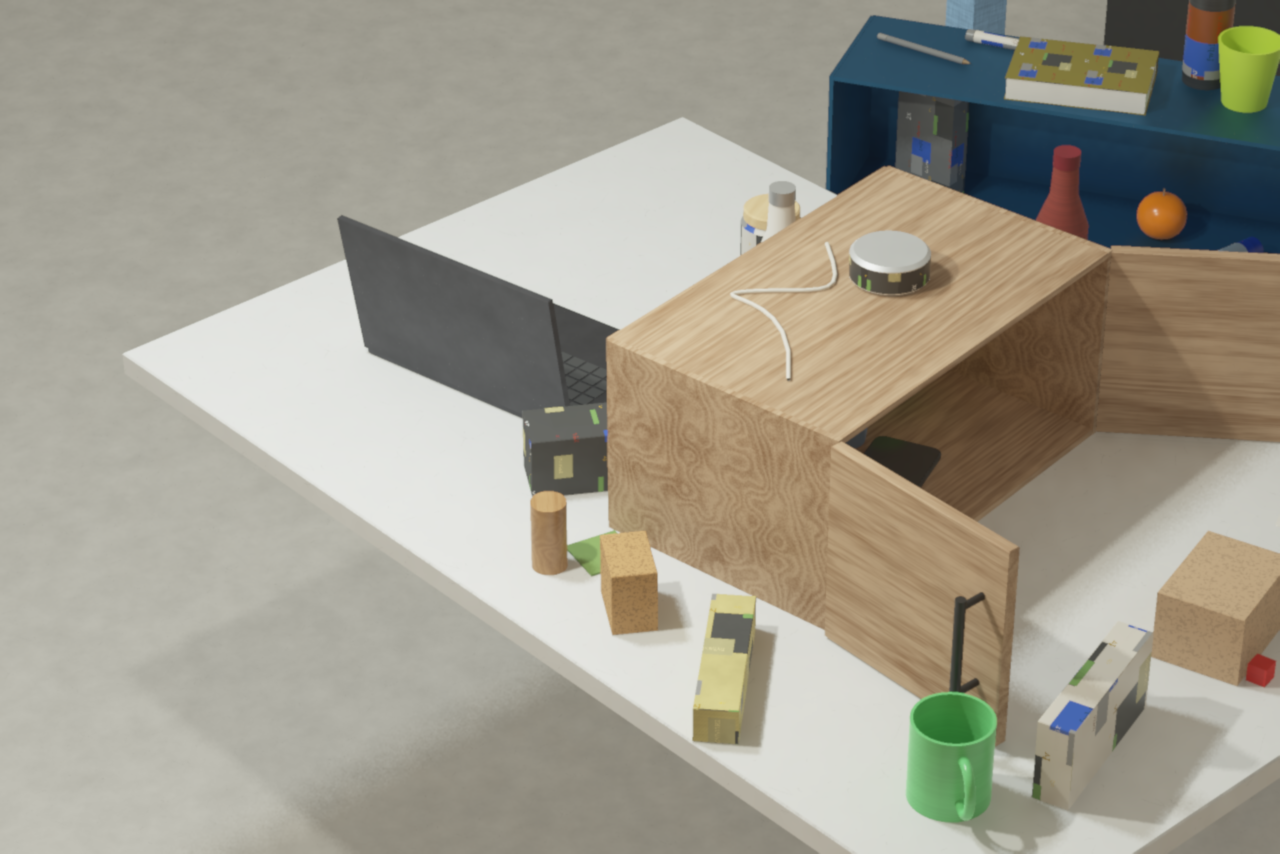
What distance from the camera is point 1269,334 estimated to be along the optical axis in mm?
3458

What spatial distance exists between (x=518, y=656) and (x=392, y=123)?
5.525 feet

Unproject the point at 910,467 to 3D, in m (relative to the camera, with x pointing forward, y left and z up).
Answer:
(3.466, -0.291, -0.044)

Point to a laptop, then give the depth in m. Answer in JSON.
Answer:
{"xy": [471, 326], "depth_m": 3.531}

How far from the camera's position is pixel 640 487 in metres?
3.34

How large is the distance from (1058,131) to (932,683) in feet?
4.89

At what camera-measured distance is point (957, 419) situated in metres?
3.56

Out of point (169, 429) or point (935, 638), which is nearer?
point (935, 638)

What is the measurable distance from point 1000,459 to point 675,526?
15.61 inches

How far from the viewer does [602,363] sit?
143.79 inches

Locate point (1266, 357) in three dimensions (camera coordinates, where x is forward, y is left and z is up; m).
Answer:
(3.474, -0.675, 0.075)

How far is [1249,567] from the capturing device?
319.7 centimetres

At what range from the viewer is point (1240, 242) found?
4.28 m

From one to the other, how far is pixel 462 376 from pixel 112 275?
211.2 centimetres

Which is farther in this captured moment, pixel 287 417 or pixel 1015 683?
pixel 287 417

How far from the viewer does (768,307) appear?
3.33m

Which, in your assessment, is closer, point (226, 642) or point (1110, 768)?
point (1110, 768)

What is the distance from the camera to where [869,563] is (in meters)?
3.13
